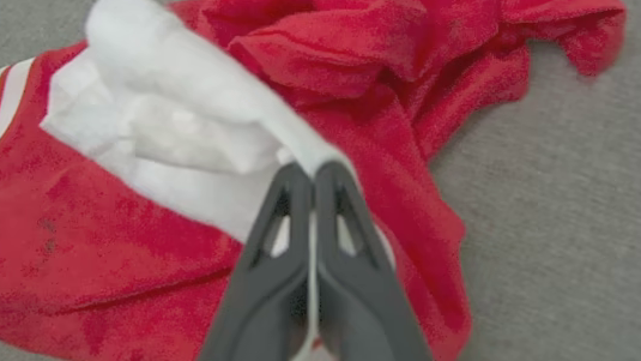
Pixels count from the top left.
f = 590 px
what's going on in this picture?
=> a gripper is pinching a thin white cloth or tissue that lies over a crumpled red garment on a grey surface.
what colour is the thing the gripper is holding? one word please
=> white
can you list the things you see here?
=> a dark gripper, a thin white cloth or tissue, a red garment and a grey surface.
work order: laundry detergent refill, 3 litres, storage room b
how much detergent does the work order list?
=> it lists 3 litres of laundry detergent.
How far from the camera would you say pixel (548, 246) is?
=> 20.2 cm
